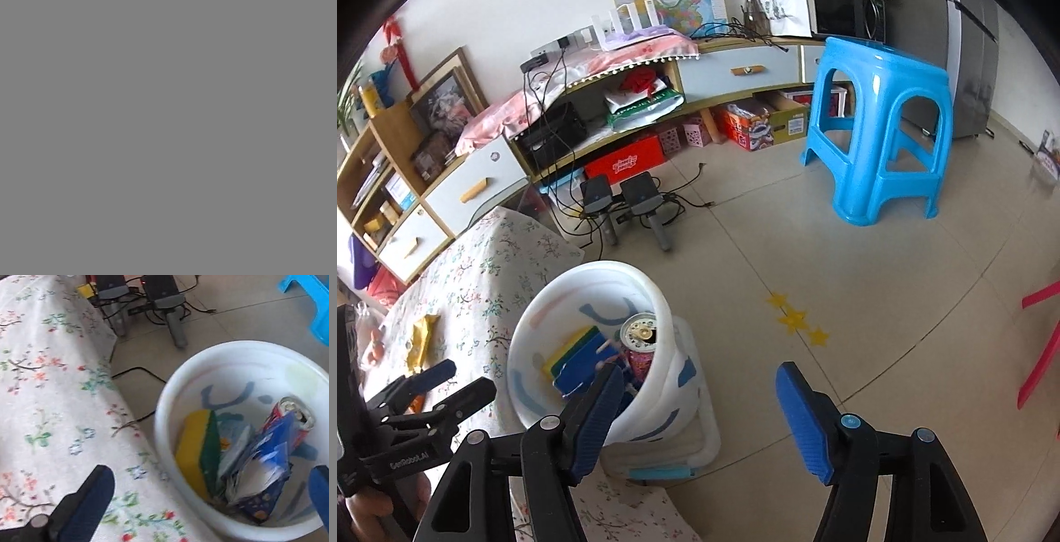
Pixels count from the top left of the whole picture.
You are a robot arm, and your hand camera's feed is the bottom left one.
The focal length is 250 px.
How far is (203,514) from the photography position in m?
0.156

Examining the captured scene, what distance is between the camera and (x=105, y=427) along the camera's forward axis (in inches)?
6.88

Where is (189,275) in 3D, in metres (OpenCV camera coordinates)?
(0.079, -0.505, 0.844)

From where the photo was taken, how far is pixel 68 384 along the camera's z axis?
0.634ft

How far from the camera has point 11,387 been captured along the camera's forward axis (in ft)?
0.628

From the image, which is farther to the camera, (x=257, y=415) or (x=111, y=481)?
(x=257, y=415)

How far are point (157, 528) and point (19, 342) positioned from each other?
214 mm

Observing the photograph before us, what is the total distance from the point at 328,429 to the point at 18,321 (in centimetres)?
36.0

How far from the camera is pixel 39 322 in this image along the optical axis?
0.758 feet

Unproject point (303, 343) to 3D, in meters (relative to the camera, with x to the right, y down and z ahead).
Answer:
(0.433, -0.206, 0.676)

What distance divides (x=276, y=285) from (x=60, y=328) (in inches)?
36.77

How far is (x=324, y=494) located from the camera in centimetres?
7.9

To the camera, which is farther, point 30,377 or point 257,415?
point 257,415

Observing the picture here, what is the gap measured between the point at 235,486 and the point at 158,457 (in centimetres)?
10.9

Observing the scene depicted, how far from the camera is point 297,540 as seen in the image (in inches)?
15.69

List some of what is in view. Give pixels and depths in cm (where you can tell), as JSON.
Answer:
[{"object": "table", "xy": [38, 373], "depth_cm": 19.8}, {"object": "blue carton", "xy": [260, 470]}]

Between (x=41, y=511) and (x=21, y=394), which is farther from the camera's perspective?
(x=21, y=394)

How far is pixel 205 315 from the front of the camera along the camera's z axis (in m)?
0.719
